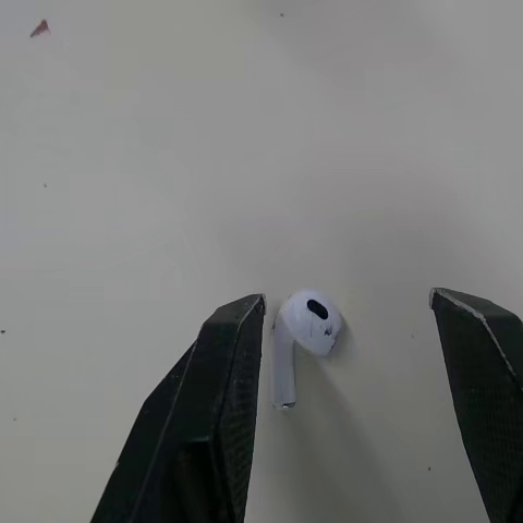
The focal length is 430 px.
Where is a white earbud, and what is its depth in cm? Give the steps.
Location: (307, 321)
Edges: (271, 381), (325, 298)
Span in pixels = √((325 − 271)² + (381 − 298)²) = 99 px
Physical span ≈ 2.5 cm
Distance = focal length × physical span ÷ span in pixels = 430 × 2.5 ÷ 99 = 10.9 cm
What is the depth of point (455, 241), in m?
0.12
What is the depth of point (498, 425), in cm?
6.9
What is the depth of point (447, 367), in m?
0.10
